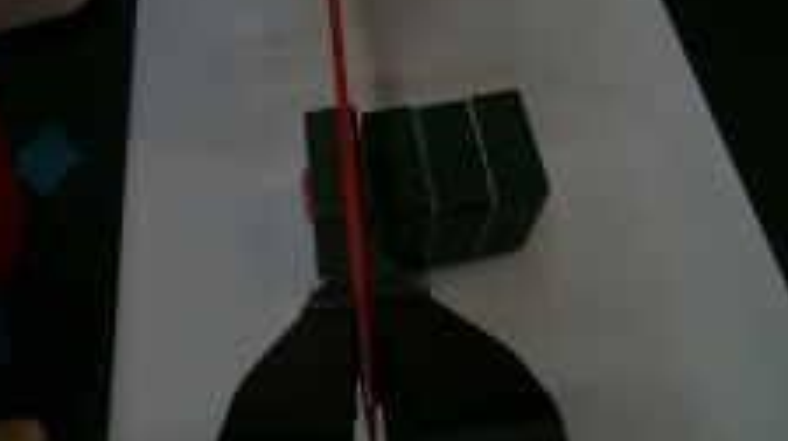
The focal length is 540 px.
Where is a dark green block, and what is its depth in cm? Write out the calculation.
Location: (520, 180)
Edges: (491, 173), (543, 168)
Span in pixels = √((543 - 491)² + (173 - 168)²) = 52 px
Physical span ≈ 1.9 cm
Distance from the camera = focal length · physical span / span in pixels = 540 · 1.9 / 52 = 19.7 cm
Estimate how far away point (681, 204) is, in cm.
24.2
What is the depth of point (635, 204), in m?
0.242
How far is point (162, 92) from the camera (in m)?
0.266
